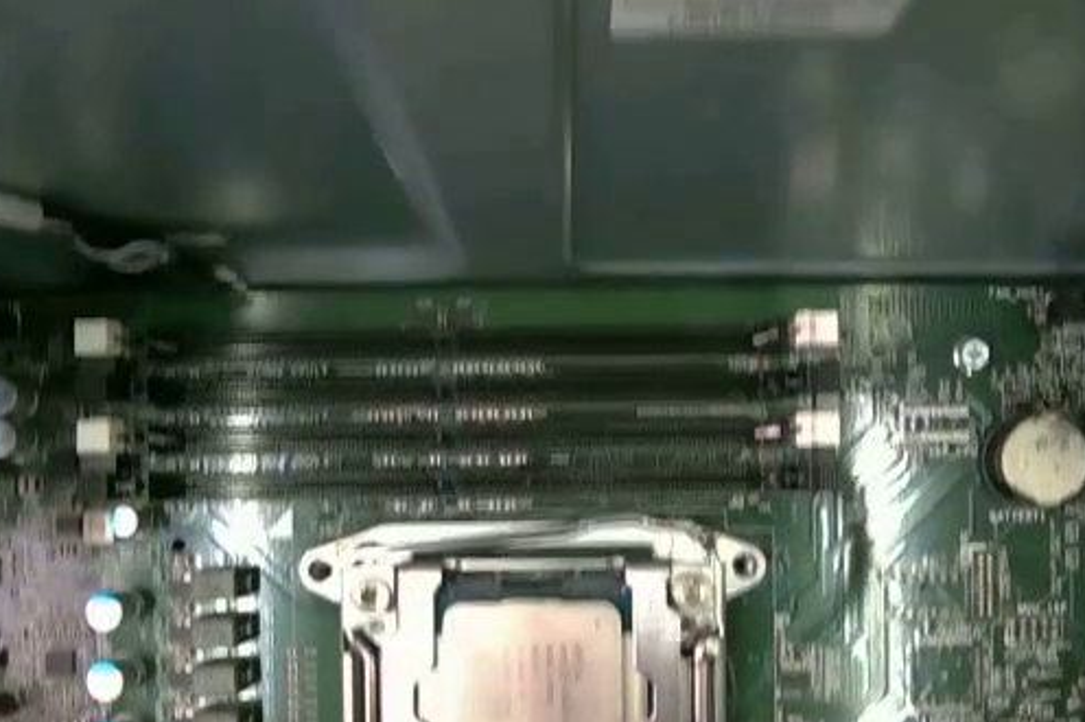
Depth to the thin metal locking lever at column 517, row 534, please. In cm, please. 19.1 centimetres
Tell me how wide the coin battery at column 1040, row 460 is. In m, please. 0.022 metres
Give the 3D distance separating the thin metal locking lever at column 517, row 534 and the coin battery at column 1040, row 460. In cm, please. 11.6 centimetres
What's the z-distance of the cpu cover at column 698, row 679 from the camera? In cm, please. 18.8 centimetres
